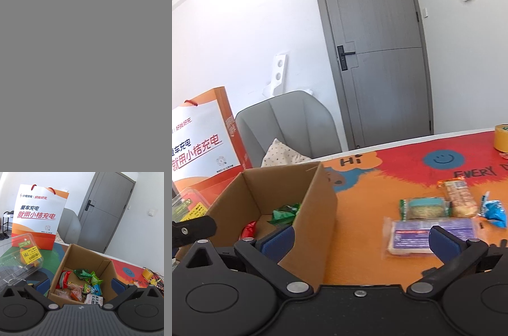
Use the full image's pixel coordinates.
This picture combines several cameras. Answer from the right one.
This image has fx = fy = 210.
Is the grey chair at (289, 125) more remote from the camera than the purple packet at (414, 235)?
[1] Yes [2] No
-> [1] Yes
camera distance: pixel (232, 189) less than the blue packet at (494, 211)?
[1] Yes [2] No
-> [2] No
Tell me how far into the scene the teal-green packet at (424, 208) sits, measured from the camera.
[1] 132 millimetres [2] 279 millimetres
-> [2] 279 millimetres
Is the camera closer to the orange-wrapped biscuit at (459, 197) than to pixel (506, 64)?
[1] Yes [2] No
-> [1] Yes
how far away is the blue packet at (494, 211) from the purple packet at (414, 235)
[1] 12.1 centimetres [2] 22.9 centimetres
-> [1] 12.1 centimetres
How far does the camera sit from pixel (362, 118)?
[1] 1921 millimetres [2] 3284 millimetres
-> [1] 1921 millimetres
